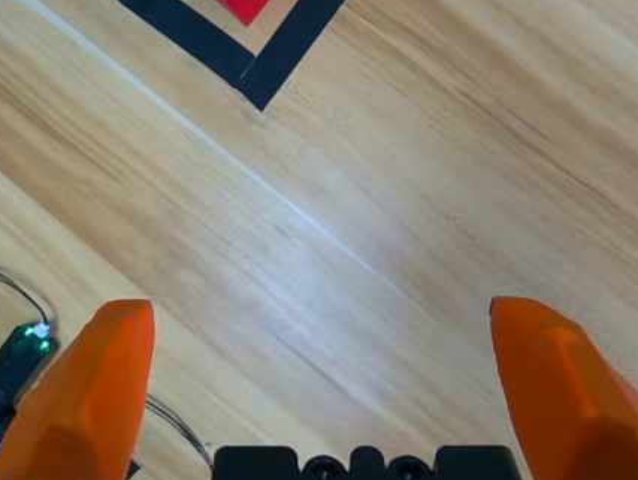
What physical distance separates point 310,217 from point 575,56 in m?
0.151

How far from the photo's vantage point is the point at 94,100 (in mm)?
327

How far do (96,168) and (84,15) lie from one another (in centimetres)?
8.3

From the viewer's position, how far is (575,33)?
29.2 centimetres

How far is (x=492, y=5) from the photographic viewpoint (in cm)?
29.7

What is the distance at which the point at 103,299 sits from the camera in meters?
0.331

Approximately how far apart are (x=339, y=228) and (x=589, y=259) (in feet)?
0.412

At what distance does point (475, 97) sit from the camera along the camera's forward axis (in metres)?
0.299

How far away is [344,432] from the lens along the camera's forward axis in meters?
0.315

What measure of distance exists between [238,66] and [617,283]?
22.3cm

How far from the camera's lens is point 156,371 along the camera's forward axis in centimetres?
32.8

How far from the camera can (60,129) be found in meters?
0.331

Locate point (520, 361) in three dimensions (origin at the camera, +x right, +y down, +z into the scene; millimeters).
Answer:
(46, 27, 132)

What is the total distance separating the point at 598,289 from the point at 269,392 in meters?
0.179

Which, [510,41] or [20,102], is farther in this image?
[20,102]

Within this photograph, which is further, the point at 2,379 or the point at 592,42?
the point at 2,379

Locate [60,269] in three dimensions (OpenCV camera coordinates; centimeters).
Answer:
(-15.0, 1.7, 33.4)

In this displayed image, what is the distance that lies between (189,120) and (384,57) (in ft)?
0.355

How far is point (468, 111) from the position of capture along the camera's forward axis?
11.81 inches

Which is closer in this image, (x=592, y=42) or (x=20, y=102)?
(x=592, y=42)

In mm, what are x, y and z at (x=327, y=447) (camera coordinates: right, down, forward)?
(5, 115, 316)
